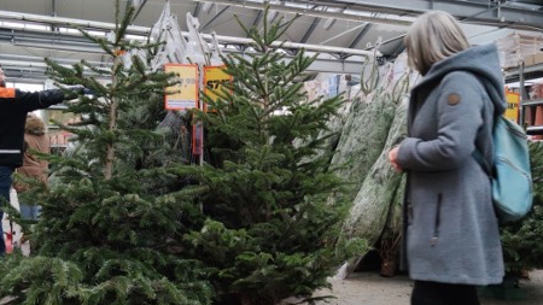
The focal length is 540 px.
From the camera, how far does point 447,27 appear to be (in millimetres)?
2133

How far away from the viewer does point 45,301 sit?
2.46m

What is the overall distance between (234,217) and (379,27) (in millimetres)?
10495

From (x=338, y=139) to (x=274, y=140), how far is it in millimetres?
3193

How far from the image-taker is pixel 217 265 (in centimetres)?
296

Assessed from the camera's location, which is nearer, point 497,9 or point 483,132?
point 483,132

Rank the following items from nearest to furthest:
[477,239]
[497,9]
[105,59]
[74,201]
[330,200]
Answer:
[477,239] → [74,201] → [330,200] → [497,9] → [105,59]

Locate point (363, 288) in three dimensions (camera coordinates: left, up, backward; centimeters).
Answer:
(-79, -117, -456)

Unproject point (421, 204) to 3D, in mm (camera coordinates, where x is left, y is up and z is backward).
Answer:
(-587, -203, -2085)

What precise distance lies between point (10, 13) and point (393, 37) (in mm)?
7967

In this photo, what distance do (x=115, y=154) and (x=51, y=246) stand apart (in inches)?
23.5

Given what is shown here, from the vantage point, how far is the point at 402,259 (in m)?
2.21

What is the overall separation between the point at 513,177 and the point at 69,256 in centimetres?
214

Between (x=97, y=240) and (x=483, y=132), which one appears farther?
(x=97, y=240)

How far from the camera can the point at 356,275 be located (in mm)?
5081

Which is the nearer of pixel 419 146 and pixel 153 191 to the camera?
pixel 419 146

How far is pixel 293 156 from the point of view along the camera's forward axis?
304 cm

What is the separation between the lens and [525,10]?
11.1 metres

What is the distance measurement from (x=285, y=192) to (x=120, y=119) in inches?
40.5

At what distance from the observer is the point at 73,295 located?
241cm

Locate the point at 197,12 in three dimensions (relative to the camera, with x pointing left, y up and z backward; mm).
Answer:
(1527, 2878, -11120)

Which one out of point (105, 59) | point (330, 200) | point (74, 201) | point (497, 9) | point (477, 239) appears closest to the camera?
point (477, 239)

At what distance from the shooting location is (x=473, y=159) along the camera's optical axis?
2042 millimetres
